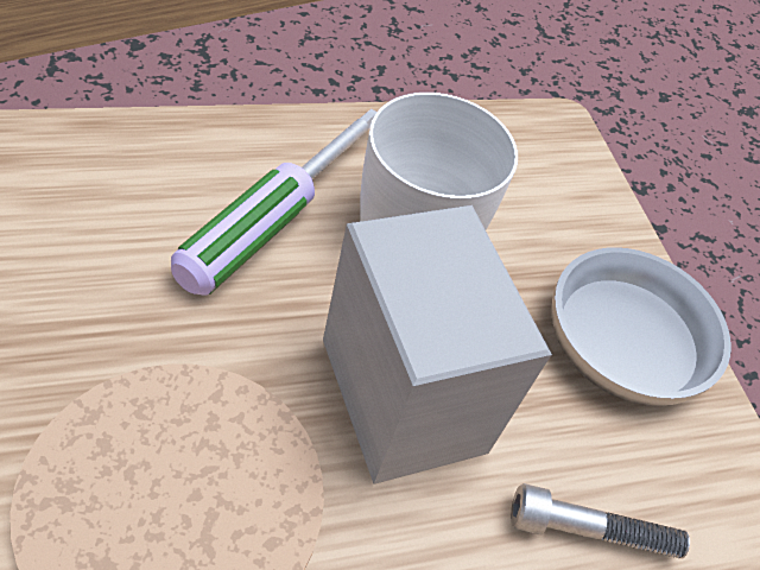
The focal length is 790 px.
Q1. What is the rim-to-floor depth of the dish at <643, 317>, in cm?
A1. 1.4

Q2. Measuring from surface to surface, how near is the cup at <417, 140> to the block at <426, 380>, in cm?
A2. 1.9

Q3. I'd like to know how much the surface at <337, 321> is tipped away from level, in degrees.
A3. 90

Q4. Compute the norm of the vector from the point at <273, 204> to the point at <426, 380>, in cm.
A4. 12.6

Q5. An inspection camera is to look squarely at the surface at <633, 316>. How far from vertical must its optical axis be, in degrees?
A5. 0

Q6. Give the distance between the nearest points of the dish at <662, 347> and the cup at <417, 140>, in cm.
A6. 3.6

